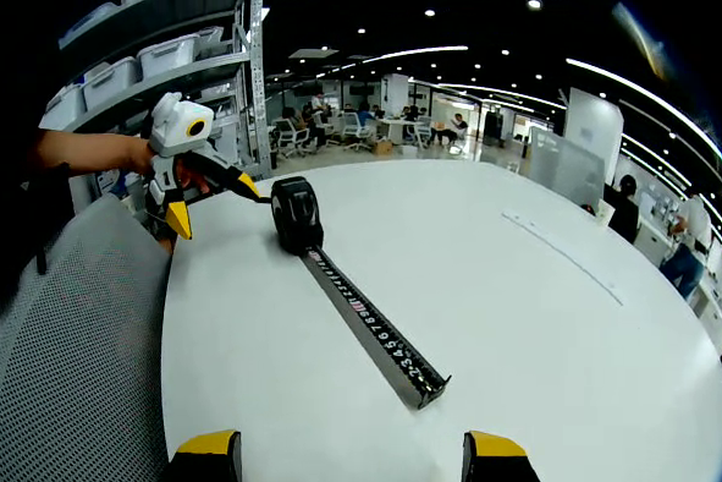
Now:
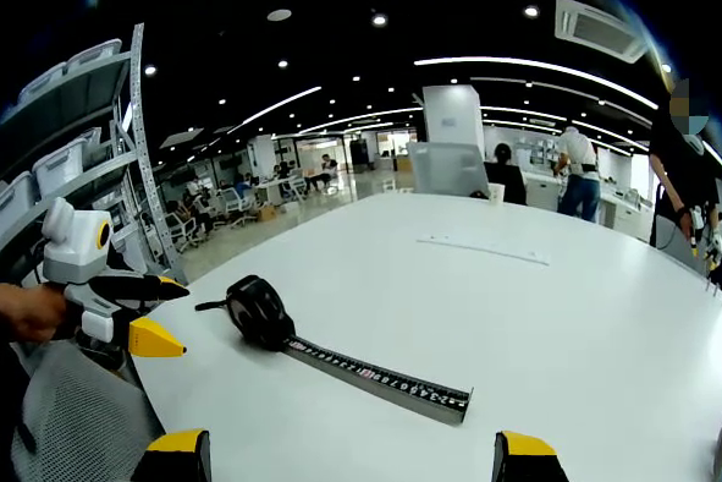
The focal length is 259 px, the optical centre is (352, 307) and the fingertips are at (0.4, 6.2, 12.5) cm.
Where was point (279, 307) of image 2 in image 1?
[311, 213]
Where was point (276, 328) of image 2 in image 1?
[303, 232]
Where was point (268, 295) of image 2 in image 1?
[302, 196]
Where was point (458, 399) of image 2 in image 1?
[428, 380]
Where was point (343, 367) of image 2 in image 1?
[341, 291]
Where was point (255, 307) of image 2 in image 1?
[288, 205]
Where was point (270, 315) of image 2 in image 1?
[300, 216]
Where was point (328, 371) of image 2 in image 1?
[325, 288]
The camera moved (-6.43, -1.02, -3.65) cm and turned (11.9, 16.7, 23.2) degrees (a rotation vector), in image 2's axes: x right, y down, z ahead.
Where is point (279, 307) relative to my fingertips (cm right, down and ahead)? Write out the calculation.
In image 1: (311, 213)
Lens distortion: small
Corrected for the turn = (311, 213) rotated by (-11.9, -16.7, -23.2) degrees = (207, 303)
Parallax in x = 207 − 279 = -72 px
Pixels from centre = 207 − 352 = -145 px
Depth = (focal length × move right − pixels from centre × move ahead) / parallax = (259 × (-6.43) − (-145) × (-3.65)) / (-72) = (-1665.37 − 529.25) / (-72) = -2194.62 / (-72) = 30.5 cm
Right of the camera ≈ -8.9 cm
Down from the camera ≈ 0.0 cm
Offset = (right, down, depth) − fingertips = (-8.9, 0.0, 30.5) − (0.4, 6.2, 12.5) = (-9.3, -6.2, 18.0) cm
Between the fingers? no
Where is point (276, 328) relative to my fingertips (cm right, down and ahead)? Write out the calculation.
In image 1: (303, 232)
Lens distortion: small
Corrected for the turn = (303, 232) rotated by (-11.9, -16.7, -23.2) degrees = (204, 325)
Parallax in x = 204 − 276 = -72 px
Pixels from centre = 204 − 352 = -148 px
Depth = (focal length × move right − pixels from centre × move ahead) / parallax = (259 × (-6.43) − (-148) × (-3.65)) / (-72) = (-1665.37 − 540.2) / (-72) = -2205.57 / (-72) = 30.6 cm
Right of the camera ≈ -9.2 cm
Down from the camera ≈ 2.6 cm
Offset = (right, down, depth) − fingertips = (-9.2, 2.6, 30.6) − (0.4, 6.2, 12.5) = (-9.6, -3.6, 18.1) cm
Between the fingers? no
